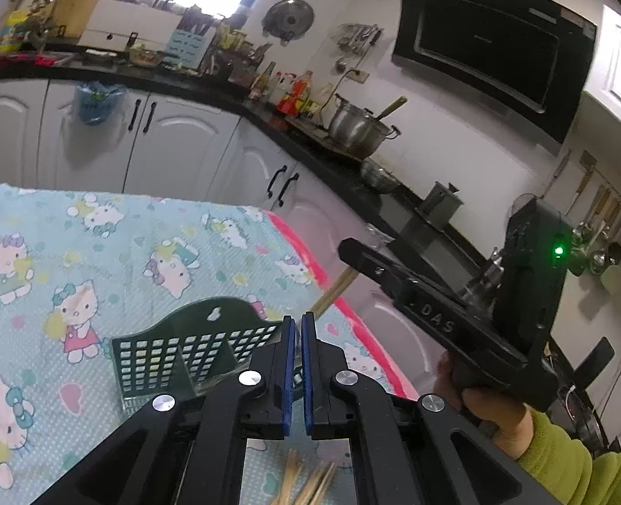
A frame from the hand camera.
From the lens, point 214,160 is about 44.2 inches away.
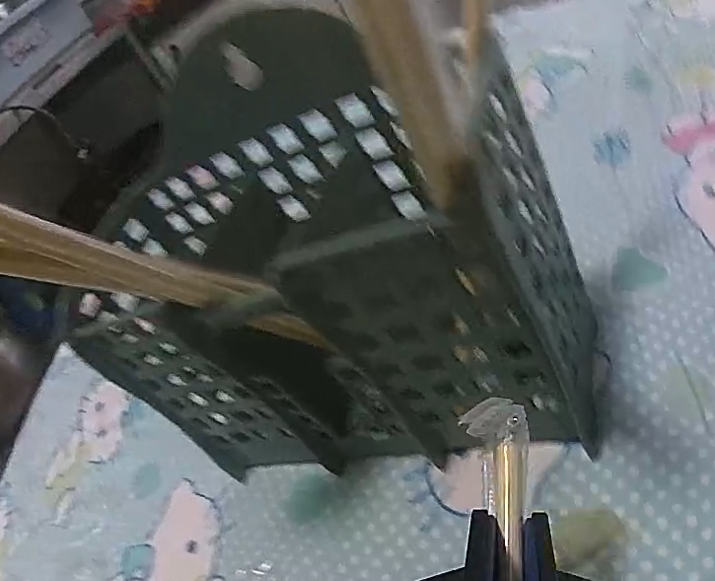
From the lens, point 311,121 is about 8.3 inches away.
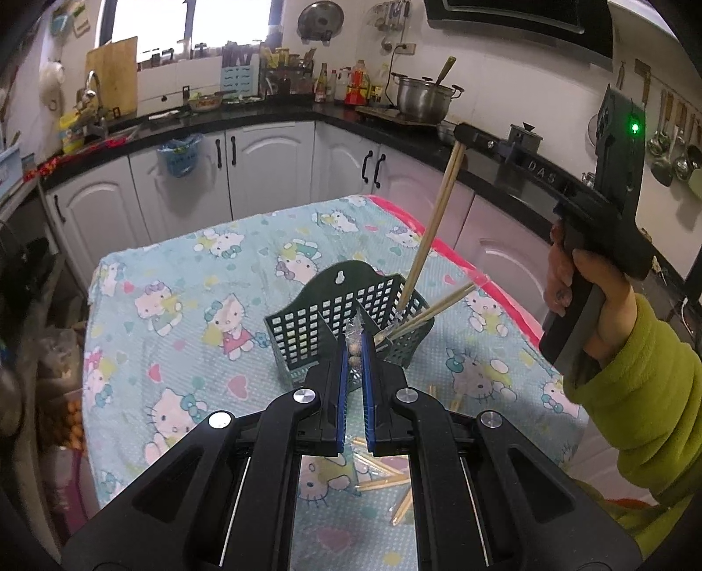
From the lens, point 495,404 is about 13.1 inches away.
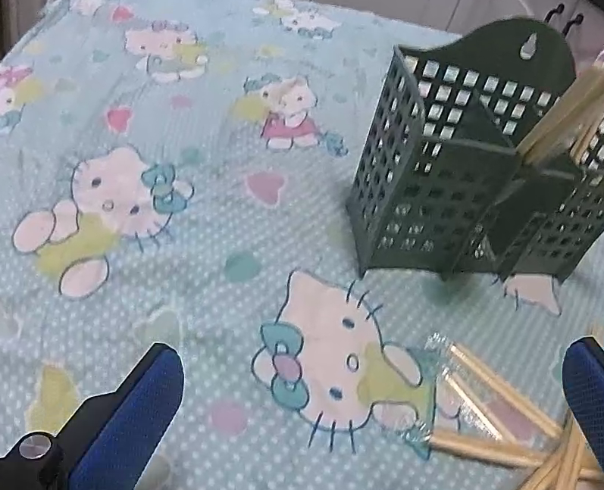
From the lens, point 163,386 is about 4.2 inches away.
